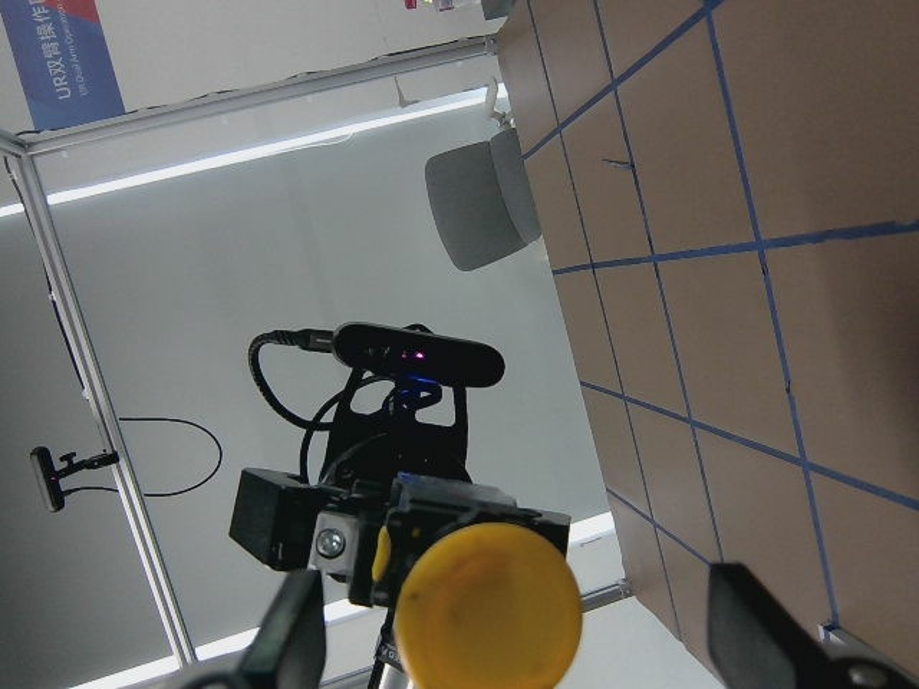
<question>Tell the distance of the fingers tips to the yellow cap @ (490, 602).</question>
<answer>Approximately 2cm</answer>
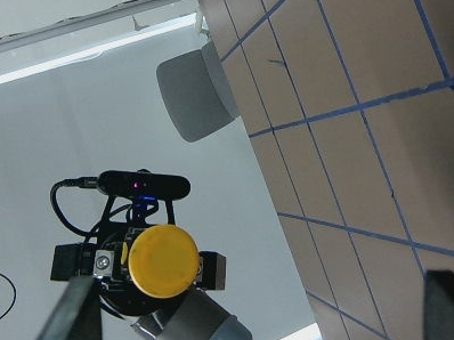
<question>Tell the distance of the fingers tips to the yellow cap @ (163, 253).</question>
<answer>Approximately 15cm</answer>
